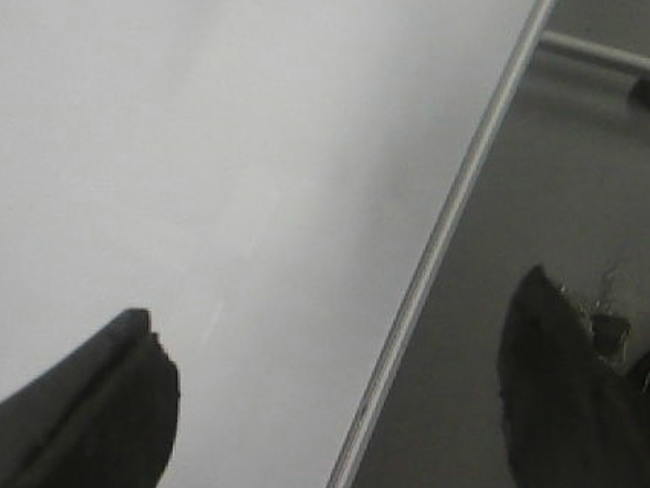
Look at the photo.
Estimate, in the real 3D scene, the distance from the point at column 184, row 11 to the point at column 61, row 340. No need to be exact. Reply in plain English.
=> Roughly 15 centimeters in a straight line.
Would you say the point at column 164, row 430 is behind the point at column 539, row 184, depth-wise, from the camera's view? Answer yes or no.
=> No.
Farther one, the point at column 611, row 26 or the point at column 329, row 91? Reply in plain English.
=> The point at column 611, row 26 is deeper.
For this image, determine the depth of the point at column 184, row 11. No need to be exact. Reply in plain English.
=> Roughly 34 centimeters from the viewpoint.
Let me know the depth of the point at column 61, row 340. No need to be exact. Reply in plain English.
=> About 33 centimeters.
